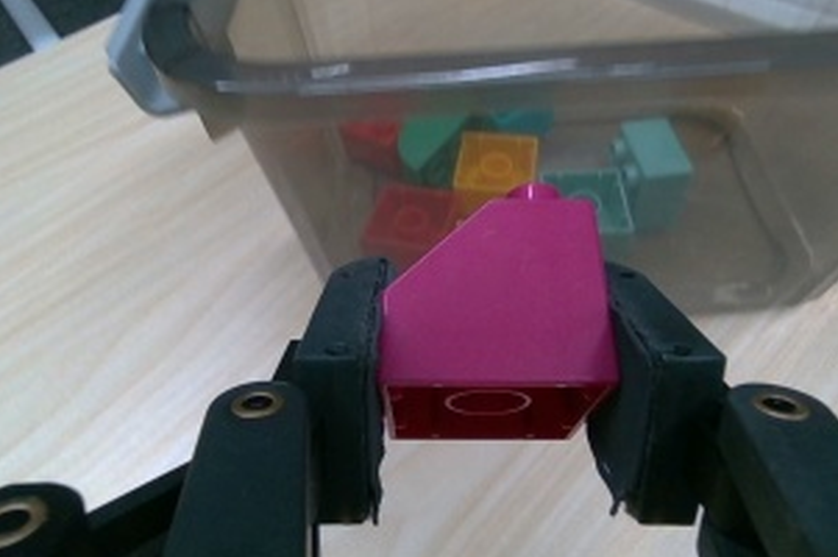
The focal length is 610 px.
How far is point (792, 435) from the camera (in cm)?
6.3
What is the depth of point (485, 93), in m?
0.12
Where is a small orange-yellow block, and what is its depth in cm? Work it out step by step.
Location: (499, 157)
Edges: (455, 172), (535, 172)
Apparent size = 535 - 455 = 80 px
True size: about 2.0 cm
Depth = focal length * true size / apparent size = 610 * 2.0 / 80 = 15.2 cm
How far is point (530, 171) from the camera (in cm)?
15.3
